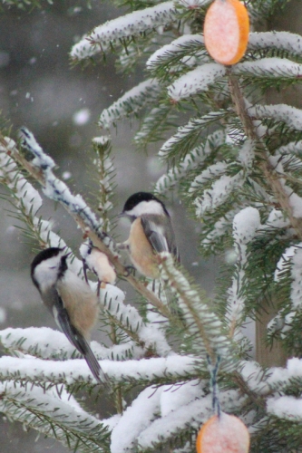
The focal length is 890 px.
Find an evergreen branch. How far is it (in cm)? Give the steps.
Position in the image: (238, 285)
Endpoints: (232, 337), (248, 207)
Size in pixels = √((248 − 232)² + (337 − 207)²) = 131 px
Real size ≈ 12.4 cm
Distance from the camera = focal length × real size ÷ size in pixels = 890 × 12.4 ÷ 131 = 84.2 cm
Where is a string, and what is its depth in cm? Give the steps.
Position in the image: (214, 384)
Endpoints: (209, 355), (219, 417)
Size in pixels = √((219 − 209)² + (417 − 355)²) = 63 px
Real size ≈ 4.5 cm
Distance from the camera = focal length × real size ÷ size in pixels = 890 × 4.5 ÷ 63 = 63.6 cm
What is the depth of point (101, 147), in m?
0.77
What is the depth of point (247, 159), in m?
0.79
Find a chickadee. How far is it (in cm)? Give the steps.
Position in the image: (67, 302)
Endpoints: (43, 251), (105, 383)
Size in pixels = √((105 − 43)² + (383 − 251)²) = 146 px
Real size ≈ 14.1 cm
Distance from the camera = focal length × real size ÷ size in pixels = 890 × 14.1 ÷ 146 = 86.0 cm
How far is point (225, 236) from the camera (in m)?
0.94
